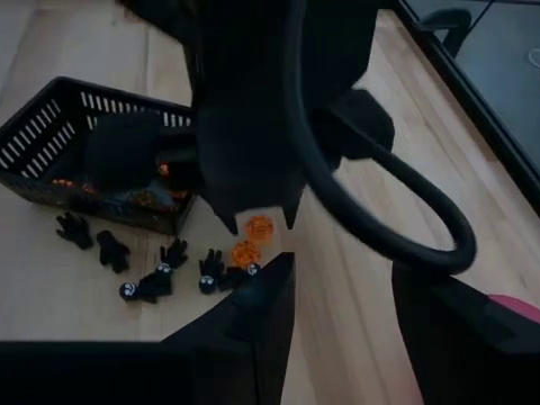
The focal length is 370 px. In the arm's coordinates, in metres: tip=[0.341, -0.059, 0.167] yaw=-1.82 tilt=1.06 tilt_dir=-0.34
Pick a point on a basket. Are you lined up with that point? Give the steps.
Basket: pixel (45, 133)
Where the gripper would land, going straight down: (280, 397)
Gap right in the image ~ -0.206 m
Gap up in the image ~ 0.174 m
Image right, in the arm's axes = (cos(yaw), sin(yaw)) = (cos(-1.82), sin(-1.82)) = (-0.247, -0.969)
Image up, in the arm's axes = (-sin(yaw), cos(yaw)) = (0.969, -0.247)
Move = gap right * image right + gap up * image up = -0.206 * (-0.247, -0.969) + 0.174 * (0.969, -0.247) = (0.219, 0.157) m
Goal = tip + move = (0.341, -0.059) + (0.219, 0.157) = (0.560, 0.098) m
Length of the move = sqrt(0.219**2 + 0.157**2) = 0.269 m
Lined up (within 0.02 m)? 0.269 >= 0.02, so no
